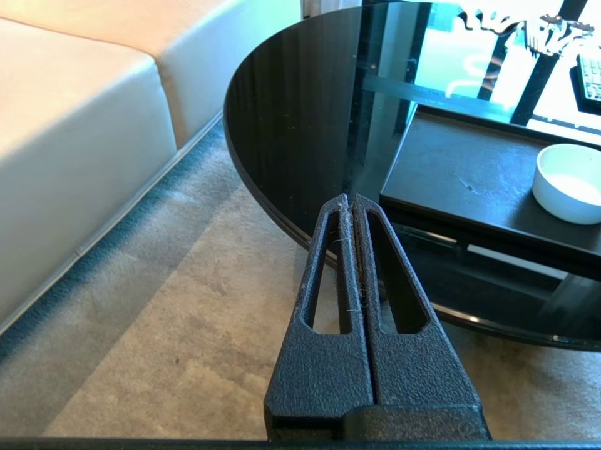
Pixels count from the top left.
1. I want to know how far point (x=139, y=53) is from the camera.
Roughly 90.2 centimeters.
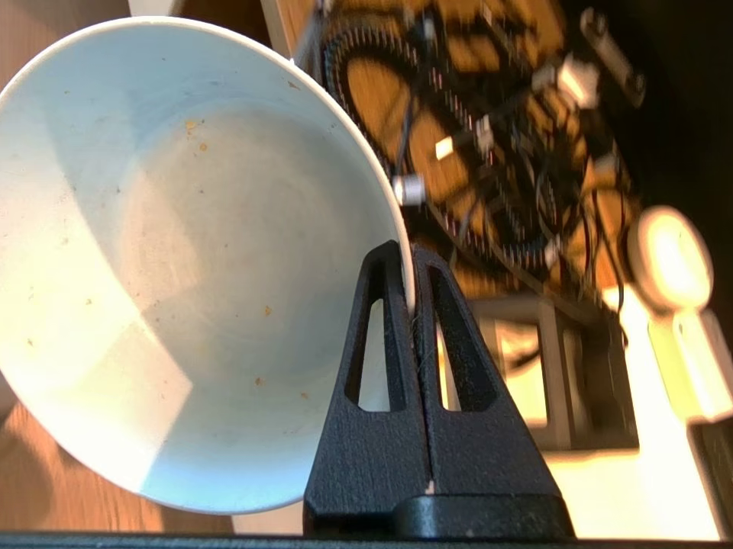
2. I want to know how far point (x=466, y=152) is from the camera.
Roughly 39.0 centimeters.
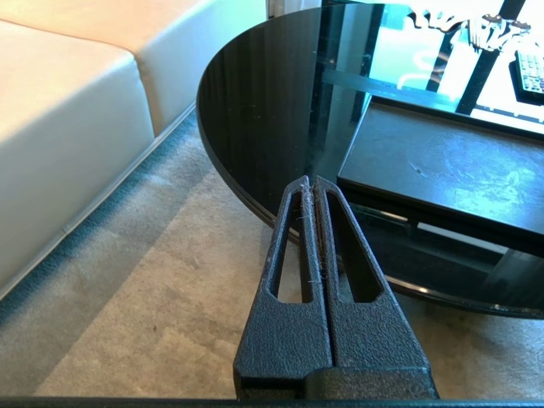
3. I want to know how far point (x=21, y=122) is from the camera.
Roughly 67.1 centimeters.
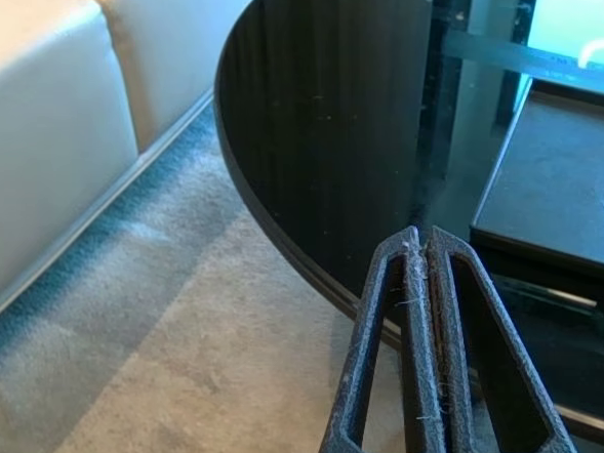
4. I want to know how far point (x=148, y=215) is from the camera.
Roughly 122.4 centimeters.
